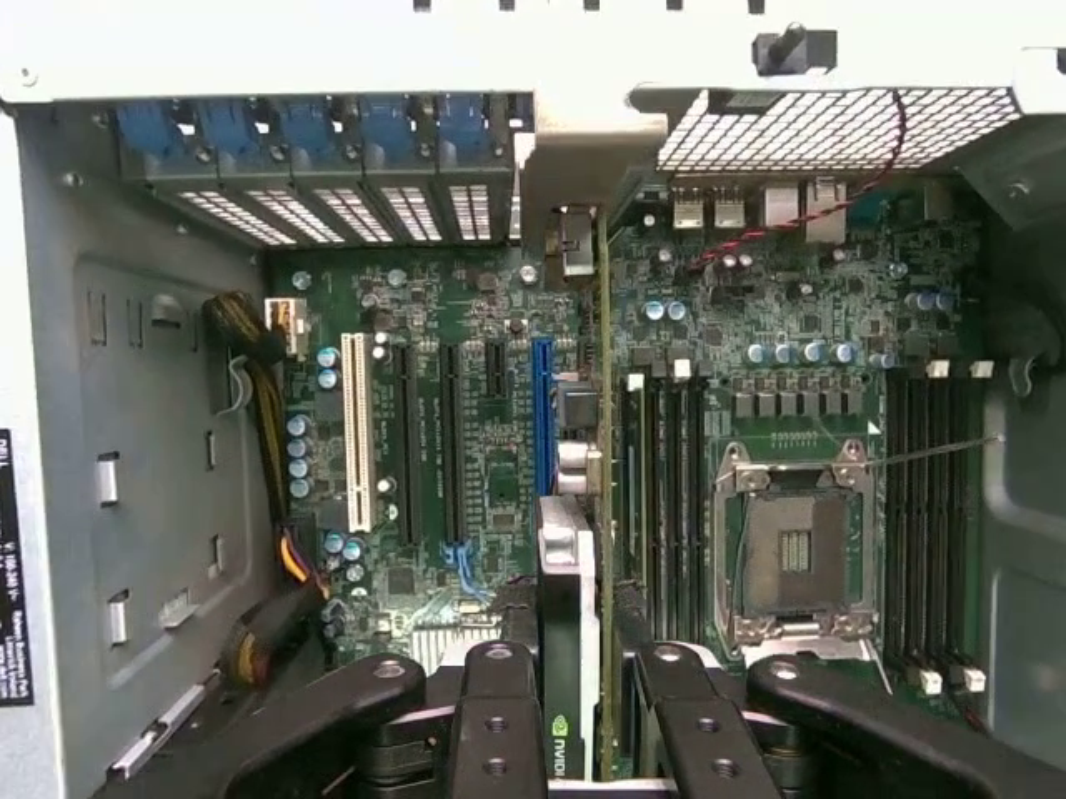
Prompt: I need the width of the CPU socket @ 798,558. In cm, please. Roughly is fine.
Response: 8 cm.

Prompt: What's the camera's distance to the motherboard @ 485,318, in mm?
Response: 293 mm.

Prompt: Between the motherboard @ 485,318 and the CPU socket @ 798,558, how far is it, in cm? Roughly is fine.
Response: 18 cm.

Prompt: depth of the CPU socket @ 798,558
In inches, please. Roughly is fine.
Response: 12 in.

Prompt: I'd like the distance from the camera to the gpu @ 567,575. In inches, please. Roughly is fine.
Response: 5 in.

